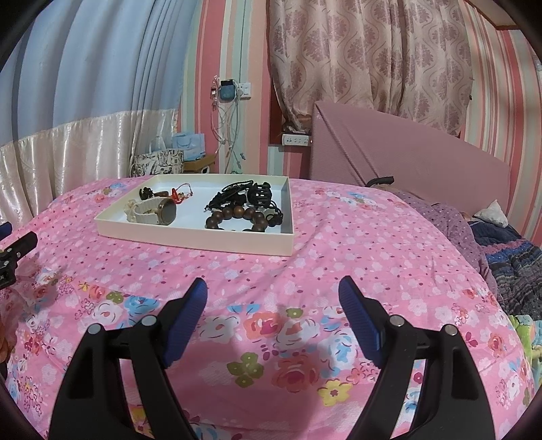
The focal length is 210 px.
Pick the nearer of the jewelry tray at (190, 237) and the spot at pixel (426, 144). The jewelry tray at (190, 237).
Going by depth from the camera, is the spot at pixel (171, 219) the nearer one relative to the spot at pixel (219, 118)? Yep.
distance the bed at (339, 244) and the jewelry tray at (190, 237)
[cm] 20.5 cm.
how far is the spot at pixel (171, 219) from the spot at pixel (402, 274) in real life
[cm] 35.5 cm.
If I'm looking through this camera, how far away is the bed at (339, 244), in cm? 28.6 cm.
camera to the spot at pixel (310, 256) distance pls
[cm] 26.0 cm.
